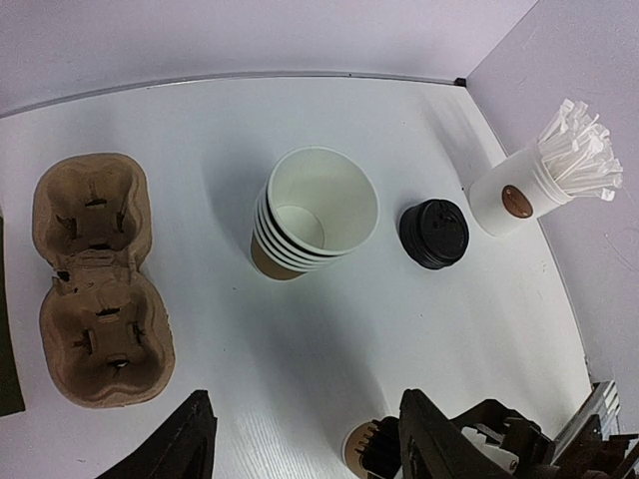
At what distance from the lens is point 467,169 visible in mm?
537

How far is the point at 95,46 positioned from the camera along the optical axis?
0.325 m

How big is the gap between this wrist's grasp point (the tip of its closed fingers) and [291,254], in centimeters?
16.5

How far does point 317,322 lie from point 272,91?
1.067ft

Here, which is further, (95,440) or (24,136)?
(24,136)

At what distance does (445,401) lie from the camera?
1.200ft

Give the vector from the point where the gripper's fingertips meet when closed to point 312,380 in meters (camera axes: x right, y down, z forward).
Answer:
(0.002, 0.100, 0.237)

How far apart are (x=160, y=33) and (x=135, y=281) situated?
321 mm

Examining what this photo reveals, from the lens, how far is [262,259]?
32.8 centimetres

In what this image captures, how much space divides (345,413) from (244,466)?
12.1cm

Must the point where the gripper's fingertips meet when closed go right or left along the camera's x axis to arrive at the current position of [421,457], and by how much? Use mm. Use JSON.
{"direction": "right", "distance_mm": 30}

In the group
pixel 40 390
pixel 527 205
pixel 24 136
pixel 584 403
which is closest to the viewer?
pixel 40 390

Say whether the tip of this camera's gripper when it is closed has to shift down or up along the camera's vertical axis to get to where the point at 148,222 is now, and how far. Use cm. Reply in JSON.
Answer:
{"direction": "up", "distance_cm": 6.2}

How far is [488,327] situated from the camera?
428mm

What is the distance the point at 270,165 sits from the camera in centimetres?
41.1

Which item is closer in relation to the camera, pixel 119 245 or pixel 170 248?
pixel 119 245

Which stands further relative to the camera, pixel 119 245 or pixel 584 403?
pixel 584 403

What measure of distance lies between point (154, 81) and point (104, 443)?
18.01 inches

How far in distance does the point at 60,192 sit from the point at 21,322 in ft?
0.479

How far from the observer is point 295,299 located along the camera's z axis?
35.8 centimetres

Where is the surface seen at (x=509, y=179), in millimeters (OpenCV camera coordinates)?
(286, -77, 424)

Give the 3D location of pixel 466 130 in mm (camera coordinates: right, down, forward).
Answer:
(301, -197, 584)

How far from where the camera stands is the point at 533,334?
454 mm

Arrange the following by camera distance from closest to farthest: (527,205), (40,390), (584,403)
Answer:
(40,390), (527,205), (584,403)

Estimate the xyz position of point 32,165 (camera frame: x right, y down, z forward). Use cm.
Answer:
(-33.5, -8.2, 31.0)

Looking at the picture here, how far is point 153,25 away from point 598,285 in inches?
33.13

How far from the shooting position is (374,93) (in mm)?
532
